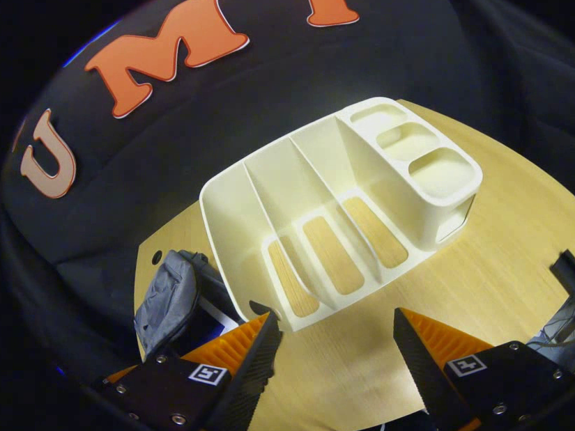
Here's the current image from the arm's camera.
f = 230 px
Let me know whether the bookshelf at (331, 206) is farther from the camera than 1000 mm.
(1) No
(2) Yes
(1)
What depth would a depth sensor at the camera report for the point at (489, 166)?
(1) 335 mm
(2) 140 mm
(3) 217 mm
(1)
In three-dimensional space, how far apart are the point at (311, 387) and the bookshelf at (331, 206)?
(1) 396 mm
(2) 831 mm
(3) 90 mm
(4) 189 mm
(1)
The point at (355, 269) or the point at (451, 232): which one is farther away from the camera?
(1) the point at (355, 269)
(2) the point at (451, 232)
(1)
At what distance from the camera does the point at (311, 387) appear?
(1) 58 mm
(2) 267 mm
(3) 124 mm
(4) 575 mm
(2)
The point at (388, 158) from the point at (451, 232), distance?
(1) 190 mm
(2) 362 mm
(1)
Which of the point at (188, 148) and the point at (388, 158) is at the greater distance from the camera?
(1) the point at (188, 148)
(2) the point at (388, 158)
(1)
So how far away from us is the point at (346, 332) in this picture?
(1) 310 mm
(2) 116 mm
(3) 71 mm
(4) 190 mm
(1)
